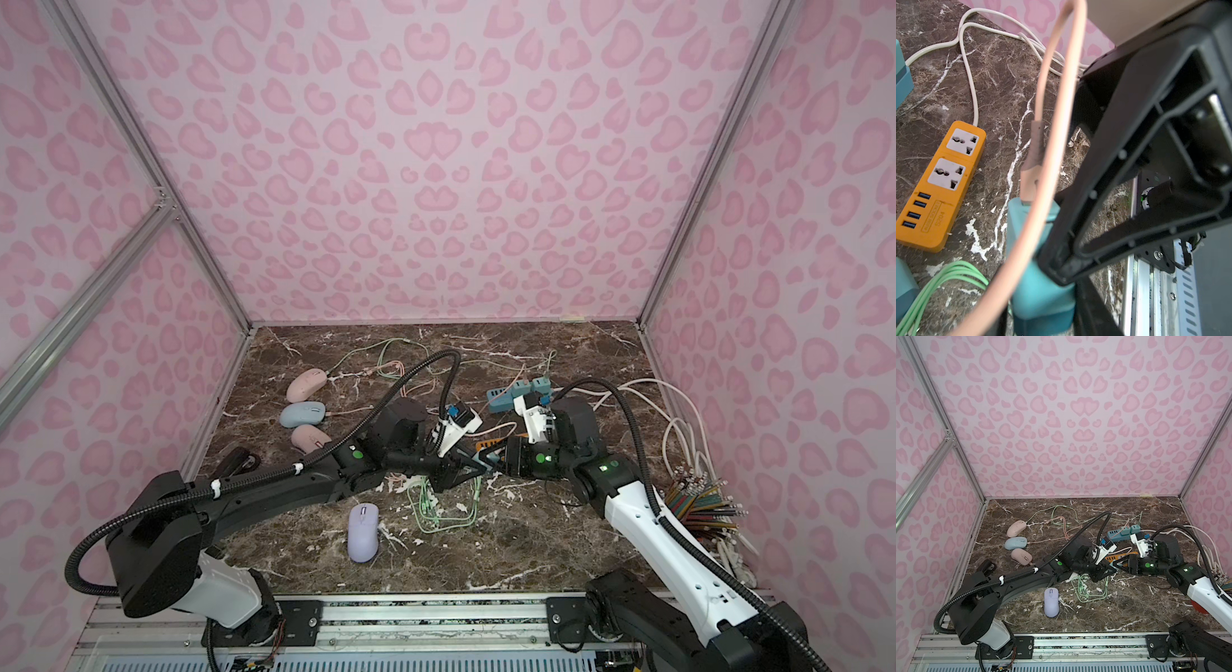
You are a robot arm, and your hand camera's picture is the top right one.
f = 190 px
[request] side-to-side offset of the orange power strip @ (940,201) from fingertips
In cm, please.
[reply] left: 11.4 cm
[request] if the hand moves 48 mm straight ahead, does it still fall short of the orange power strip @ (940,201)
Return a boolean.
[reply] true
